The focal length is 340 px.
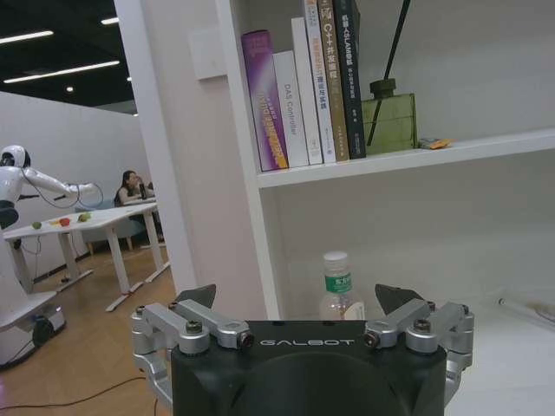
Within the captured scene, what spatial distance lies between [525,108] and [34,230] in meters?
3.595

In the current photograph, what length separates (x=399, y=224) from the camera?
0.718m

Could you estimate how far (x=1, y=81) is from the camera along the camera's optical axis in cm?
539.5

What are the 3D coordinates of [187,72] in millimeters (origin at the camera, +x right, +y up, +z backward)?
(-186, 287, -695)

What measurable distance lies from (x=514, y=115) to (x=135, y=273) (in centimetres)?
378.0

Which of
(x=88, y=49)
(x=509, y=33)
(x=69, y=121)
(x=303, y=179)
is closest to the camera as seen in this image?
(x=303, y=179)

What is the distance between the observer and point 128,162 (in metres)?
5.461

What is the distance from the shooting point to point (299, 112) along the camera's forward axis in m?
0.511

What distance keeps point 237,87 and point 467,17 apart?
0.488m

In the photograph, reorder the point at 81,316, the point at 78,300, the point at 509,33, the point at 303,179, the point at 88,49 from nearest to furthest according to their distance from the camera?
the point at 303,179
the point at 509,33
the point at 81,316
the point at 78,300
the point at 88,49

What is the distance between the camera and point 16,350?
2.210 metres

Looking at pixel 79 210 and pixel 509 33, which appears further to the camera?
pixel 79 210

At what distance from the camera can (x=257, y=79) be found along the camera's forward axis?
1.664 ft

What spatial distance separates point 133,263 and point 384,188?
4.032 meters

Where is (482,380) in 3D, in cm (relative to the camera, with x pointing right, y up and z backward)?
(30.4, -25.0, -50.4)

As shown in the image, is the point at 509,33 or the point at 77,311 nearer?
the point at 509,33

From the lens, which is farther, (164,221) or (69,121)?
(69,121)

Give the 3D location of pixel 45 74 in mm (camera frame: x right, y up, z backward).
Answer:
(-3740, 2206, -5416)

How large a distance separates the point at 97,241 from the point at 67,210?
97.5cm

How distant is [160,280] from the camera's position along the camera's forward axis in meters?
3.387

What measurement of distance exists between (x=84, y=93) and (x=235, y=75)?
6.328m

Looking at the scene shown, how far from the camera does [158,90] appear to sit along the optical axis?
703 millimetres

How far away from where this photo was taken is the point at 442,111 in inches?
26.31
